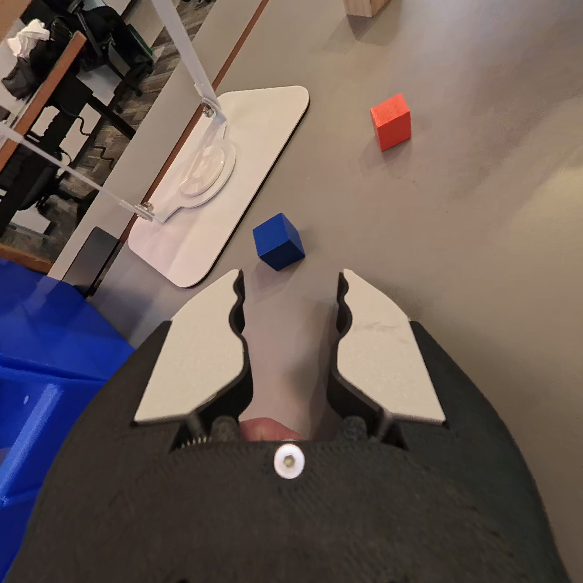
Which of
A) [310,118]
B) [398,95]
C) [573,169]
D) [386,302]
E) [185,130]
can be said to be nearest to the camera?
[386,302]

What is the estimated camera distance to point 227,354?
0.252 feet

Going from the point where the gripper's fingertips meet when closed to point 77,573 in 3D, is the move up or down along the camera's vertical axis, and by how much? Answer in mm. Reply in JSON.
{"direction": "down", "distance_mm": 53}

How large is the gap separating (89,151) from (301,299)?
4543 millimetres

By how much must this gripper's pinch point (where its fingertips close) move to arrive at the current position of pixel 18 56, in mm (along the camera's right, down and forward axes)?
(-1105, -941, 846)

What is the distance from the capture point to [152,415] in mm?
60

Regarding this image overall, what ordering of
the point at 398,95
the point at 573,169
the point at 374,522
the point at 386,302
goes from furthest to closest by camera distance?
the point at 398,95 → the point at 573,169 → the point at 386,302 → the point at 374,522

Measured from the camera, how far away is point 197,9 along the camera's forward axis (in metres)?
3.093

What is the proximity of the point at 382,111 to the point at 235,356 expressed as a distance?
7.11 inches

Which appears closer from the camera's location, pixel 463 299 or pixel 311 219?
pixel 463 299

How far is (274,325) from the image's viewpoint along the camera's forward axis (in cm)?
17.2

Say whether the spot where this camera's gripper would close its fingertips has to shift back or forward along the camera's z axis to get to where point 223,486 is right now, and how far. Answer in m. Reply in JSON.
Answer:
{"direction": "back", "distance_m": 0.097}

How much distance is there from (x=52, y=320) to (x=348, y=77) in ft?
1.051

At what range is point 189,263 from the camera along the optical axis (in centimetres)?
23.2

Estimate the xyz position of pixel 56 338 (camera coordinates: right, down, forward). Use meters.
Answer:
(-0.161, 0.032, 0.168)

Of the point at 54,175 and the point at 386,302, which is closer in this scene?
the point at 386,302

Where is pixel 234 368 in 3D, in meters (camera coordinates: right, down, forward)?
(-0.017, 0.023, 0.073)

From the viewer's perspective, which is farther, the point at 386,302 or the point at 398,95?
the point at 398,95

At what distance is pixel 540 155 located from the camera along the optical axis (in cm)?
12.9

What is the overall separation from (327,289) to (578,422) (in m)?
0.122

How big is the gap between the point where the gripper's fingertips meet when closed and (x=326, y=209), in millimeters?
70

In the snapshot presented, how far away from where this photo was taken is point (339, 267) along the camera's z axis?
0.535 ft

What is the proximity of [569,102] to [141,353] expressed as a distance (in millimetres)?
236

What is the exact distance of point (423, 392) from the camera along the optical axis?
2.61 inches

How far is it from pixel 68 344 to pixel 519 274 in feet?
0.886

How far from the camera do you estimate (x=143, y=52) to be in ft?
10.260

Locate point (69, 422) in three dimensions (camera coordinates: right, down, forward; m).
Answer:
(-0.125, 0.073, 0.137)
